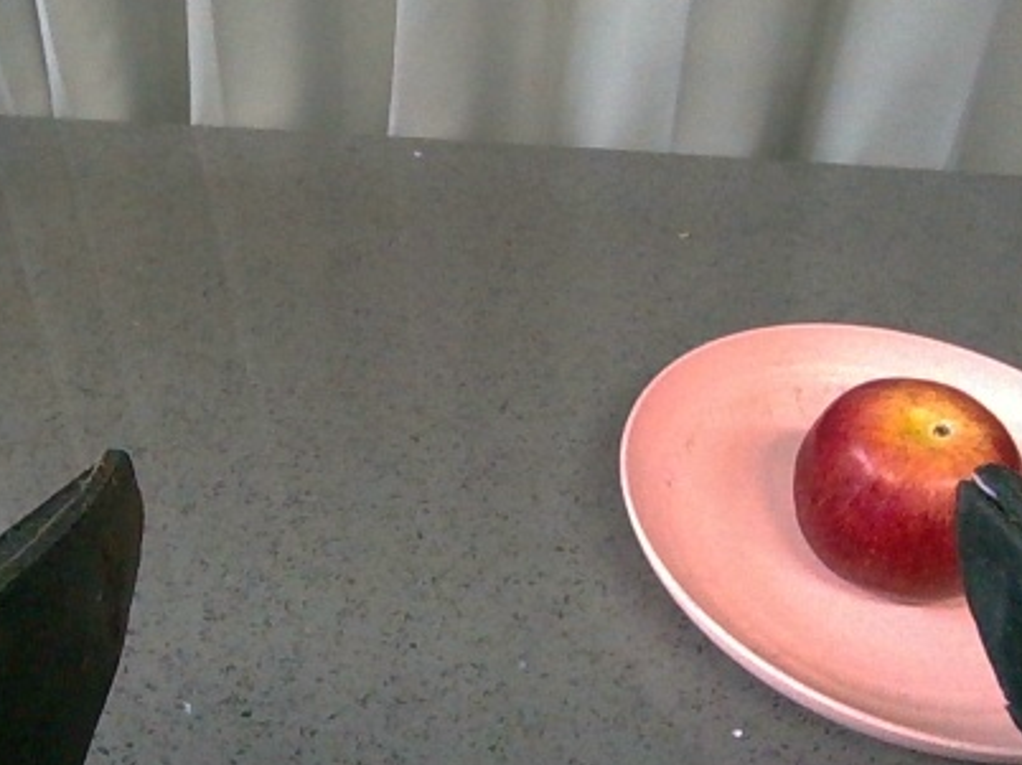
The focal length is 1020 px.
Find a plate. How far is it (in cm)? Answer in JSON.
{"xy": [710, 547], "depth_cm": 40.4}
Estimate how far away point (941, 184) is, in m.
0.69
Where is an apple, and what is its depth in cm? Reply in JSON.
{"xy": [885, 456], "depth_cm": 35.6}
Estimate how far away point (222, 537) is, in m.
0.41
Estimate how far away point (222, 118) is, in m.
0.77
